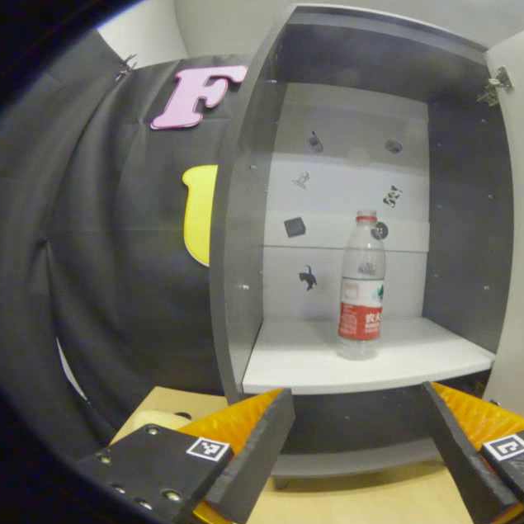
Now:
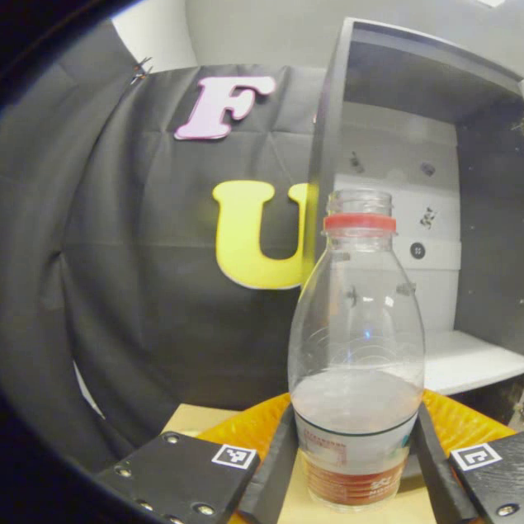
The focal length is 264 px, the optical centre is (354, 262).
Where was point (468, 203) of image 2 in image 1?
[437, 181]
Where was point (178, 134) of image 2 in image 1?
[154, 125]
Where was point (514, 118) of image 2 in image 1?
[480, 89]
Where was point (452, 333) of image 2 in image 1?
[419, 320]
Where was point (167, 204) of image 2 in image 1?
[142, 191]
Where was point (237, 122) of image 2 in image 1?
[209, 110]
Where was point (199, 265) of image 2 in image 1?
[169, 248]
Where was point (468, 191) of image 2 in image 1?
[437, 168]
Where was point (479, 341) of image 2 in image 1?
[444, 330]
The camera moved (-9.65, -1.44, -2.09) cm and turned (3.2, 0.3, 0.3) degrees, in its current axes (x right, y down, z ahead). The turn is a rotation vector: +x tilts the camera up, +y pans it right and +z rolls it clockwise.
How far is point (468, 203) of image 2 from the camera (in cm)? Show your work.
Same point in image 1: (437, 181)
Lens distortion: too large to triangulate
Depth ≈ 59.3 cm
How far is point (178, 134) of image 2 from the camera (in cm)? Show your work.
Same point in image 1: (154, 125)
Lens distortion: too large to triangulate
Depth ≈ 57.8 cm
